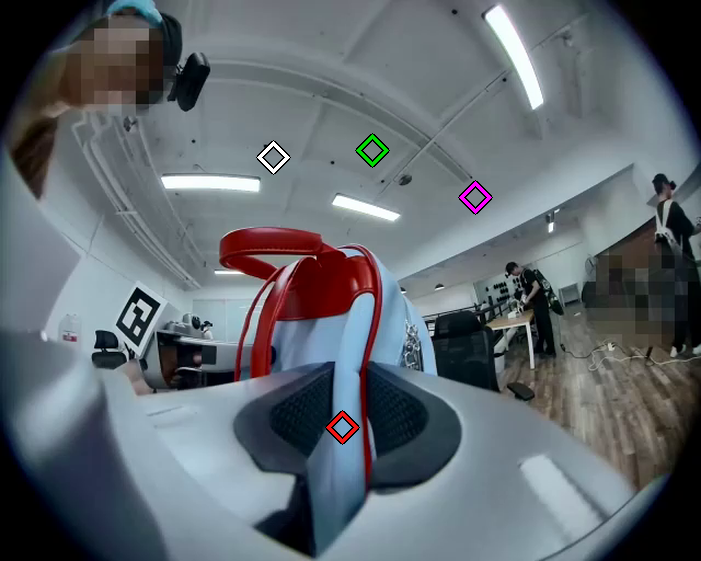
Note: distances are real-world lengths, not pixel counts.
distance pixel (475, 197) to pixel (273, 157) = 3.53 m.
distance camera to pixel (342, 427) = 0.09 m.
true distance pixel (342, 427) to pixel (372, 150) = 2.99 m.
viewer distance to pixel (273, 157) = 2.05 m.
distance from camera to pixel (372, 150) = 2.17 m.
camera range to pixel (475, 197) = 2.43 m.
